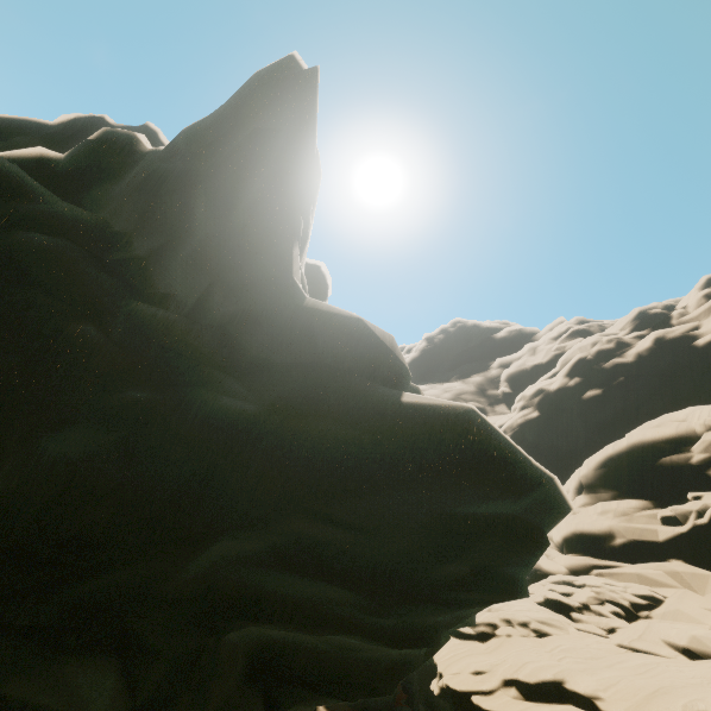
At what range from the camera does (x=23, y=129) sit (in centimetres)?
3287

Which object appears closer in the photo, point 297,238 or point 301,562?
point 301,562

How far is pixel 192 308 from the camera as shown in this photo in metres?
4.56

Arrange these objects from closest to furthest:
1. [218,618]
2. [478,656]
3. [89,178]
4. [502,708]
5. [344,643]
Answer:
1. [218,618]
2. [344,643]
3. [89,178]
4. [502,708]
5. [478,656]

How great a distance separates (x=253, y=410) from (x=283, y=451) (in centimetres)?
44

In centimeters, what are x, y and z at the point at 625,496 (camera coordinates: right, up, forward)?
(1617, -846, 2304)

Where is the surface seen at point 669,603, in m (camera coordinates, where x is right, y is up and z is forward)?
(12.84, -10.15, 15.72)

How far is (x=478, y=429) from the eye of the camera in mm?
2961

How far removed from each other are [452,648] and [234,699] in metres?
13.8

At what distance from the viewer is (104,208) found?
197 inches

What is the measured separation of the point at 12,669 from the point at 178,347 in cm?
274

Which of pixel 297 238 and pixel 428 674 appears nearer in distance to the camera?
pixel 297 238

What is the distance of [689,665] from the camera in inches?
452

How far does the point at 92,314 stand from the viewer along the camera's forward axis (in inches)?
148

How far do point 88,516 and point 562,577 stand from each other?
22979 mm

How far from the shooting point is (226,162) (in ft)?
13.4

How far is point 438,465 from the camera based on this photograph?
9.08 ft

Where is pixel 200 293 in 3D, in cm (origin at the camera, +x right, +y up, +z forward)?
(-190, 76, 460)

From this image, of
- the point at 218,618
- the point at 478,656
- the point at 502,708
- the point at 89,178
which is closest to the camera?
the point at 218,618

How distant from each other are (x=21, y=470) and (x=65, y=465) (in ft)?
1.40

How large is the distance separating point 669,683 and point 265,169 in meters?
14.7

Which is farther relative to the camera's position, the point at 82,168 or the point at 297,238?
the point at 82,168

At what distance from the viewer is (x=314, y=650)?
502 centimetres
